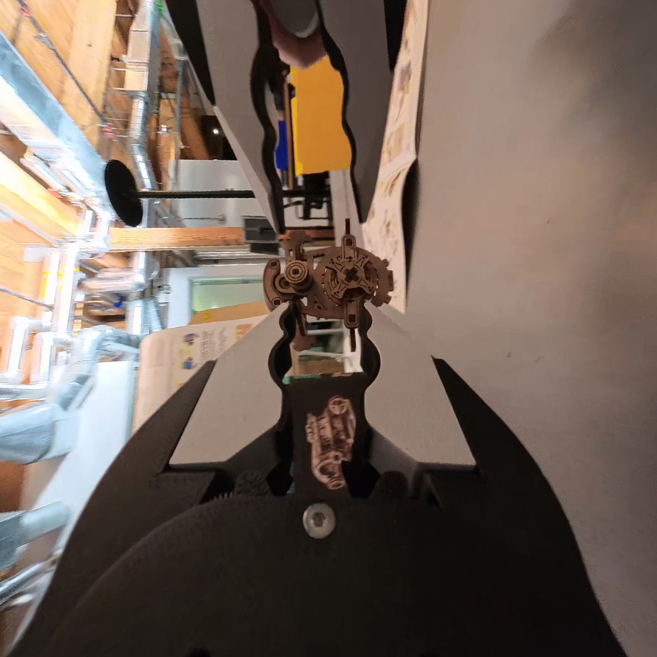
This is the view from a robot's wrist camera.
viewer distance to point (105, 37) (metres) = 3.557
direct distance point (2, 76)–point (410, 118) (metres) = 3.004
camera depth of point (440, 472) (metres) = 0.062
